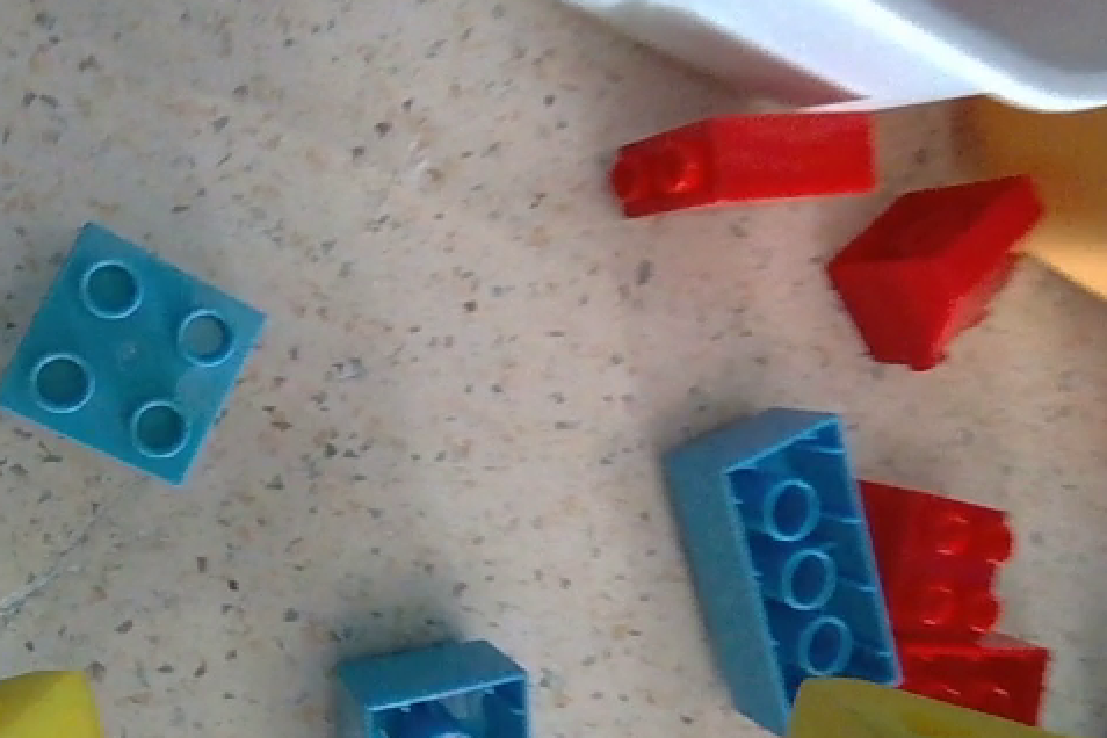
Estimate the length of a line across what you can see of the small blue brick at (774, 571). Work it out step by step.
Real size ~ 3.7 cm
Opposite edges: (696, 593), (868, 545)
Apparent size = sqrt((868 - 696)**2 + (593 - 545)**2) = 179 px
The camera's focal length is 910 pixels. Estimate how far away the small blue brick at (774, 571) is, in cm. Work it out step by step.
Depth = focal length * real size / apparent size = 910 * 3.7 / 179 = 18.8 cm
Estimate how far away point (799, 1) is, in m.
0.138
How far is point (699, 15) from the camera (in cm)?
15.8
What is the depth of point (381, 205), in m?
0.173
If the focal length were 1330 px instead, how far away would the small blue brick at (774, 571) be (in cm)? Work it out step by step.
Depth = focal length * real size / apparent size = 1330 * 3.7 / 179 = 27.5 cm
